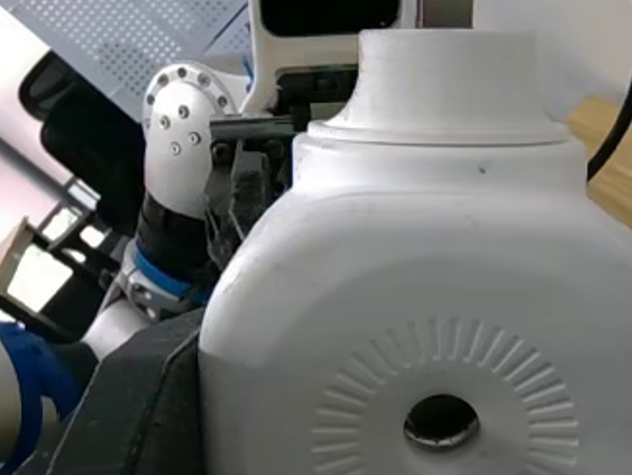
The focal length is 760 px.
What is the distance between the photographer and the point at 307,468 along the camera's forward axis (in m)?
0.086

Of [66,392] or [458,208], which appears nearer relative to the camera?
[458,208]

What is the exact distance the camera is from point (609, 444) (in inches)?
3.23

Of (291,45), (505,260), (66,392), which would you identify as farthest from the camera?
(66,392)

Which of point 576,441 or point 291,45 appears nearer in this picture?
point 576,441

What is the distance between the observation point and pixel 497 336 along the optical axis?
3.22 inches

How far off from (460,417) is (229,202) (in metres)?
0.138

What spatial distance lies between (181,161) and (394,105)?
26.0cm

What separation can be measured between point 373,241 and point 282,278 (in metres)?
0.011

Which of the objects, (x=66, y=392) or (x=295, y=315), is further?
(x=66, y=392)

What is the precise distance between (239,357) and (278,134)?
0.135 metres

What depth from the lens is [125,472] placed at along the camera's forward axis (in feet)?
0.216

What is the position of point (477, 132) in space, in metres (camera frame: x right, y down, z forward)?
(0.019, -0.012, 0.087)

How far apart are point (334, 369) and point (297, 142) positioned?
0.030 m

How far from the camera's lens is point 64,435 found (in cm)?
7.2

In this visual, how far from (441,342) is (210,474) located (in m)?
0.031

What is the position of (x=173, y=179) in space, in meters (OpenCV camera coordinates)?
(-0.063, -0.026, 0.342)

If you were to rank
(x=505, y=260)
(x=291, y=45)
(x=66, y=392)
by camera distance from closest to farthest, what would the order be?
(x=505, y=260), (x=291, y=45), (x=66, y=392)

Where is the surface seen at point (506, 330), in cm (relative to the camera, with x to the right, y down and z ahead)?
(2.1, 1.0, 8.1)

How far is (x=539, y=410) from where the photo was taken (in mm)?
83

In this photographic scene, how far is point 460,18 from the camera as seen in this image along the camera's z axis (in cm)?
9.8

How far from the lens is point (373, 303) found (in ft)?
0.268

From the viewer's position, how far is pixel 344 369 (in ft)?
0.273
